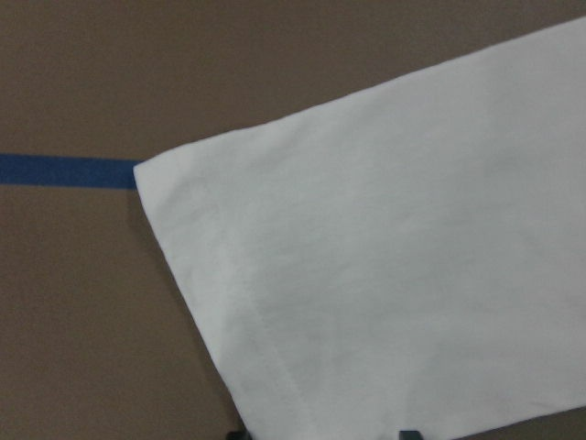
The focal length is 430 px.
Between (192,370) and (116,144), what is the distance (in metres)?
0.083

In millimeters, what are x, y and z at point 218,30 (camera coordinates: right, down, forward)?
(-27, -68, 151)

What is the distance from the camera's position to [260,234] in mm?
152

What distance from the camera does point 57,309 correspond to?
0.142 meters

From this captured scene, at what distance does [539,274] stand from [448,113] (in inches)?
2.91

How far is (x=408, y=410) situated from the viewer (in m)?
0.161

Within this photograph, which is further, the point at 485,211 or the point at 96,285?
the point at 485,211

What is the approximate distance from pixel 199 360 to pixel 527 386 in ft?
0.422

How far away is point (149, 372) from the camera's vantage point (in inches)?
5.79

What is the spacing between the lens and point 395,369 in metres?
0.160

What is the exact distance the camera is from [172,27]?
148mm

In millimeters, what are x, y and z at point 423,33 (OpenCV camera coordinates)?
(50, -72, 162)

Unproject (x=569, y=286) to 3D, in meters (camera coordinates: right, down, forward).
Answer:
(0.111, 0.026, 0.171)

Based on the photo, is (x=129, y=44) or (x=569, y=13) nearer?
(x=129, y=44)

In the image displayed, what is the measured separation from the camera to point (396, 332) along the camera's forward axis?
160 millimetres

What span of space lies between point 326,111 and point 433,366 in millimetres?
104

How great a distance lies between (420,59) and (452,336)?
10.7cm

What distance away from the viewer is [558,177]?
171 mm

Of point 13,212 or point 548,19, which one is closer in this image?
point 13,212

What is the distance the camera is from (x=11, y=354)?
0.140 metres
